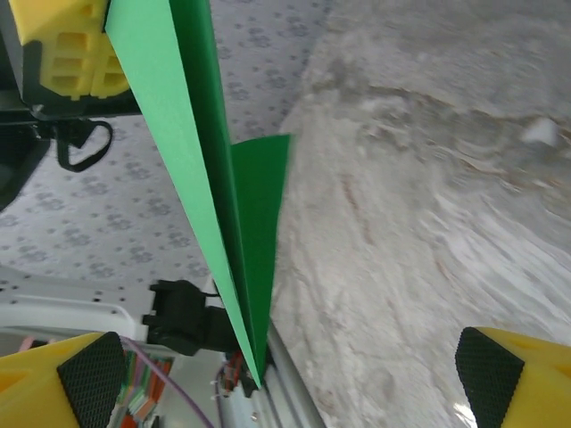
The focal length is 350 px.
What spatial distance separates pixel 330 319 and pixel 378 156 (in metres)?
0.182

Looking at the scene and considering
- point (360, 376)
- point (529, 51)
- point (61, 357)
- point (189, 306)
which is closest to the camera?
point (61, 357)

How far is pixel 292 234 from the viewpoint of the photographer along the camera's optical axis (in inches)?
20.01

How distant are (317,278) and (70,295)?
301 mm

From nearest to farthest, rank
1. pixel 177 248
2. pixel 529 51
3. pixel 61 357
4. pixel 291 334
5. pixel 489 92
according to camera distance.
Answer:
pixel 61 357
pixel 529 51
pixel 489 92
pixel 291 334
pixel 177 248

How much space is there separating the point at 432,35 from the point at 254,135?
0.457 m

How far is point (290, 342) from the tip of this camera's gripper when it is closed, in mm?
347

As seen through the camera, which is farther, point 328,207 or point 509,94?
point 328,207

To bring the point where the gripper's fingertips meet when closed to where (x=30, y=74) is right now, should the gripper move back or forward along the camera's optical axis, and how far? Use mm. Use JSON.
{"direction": "forward", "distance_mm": 39}

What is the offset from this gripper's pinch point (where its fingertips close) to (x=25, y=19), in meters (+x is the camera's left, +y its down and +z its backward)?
(0.088, -0.101, -0.022)

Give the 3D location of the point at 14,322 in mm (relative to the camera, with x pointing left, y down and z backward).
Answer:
(314, 125, -398)

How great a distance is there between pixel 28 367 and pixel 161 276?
764 mm

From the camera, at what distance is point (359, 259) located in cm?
35.3

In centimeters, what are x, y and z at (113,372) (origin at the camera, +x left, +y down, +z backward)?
(4.4, 4.1, -8.9)

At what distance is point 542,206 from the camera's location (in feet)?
0.696

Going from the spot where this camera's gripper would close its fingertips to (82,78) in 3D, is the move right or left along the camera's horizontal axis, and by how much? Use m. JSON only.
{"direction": "left", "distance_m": 0.087}

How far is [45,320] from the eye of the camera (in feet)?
1.337

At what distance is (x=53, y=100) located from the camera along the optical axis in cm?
15.0

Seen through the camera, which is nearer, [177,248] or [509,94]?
[509,94]

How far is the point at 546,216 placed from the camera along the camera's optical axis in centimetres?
20.8

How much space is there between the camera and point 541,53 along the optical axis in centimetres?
24.5

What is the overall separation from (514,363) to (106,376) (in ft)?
0.306

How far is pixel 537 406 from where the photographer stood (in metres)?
0.066

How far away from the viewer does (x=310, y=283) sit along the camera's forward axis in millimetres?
422

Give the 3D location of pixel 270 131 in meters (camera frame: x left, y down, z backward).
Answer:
(0.035, -0.183, -0.768)

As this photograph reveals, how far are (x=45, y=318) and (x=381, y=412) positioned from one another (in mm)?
385

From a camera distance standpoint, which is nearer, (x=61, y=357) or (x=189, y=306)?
(x=61, y=357)
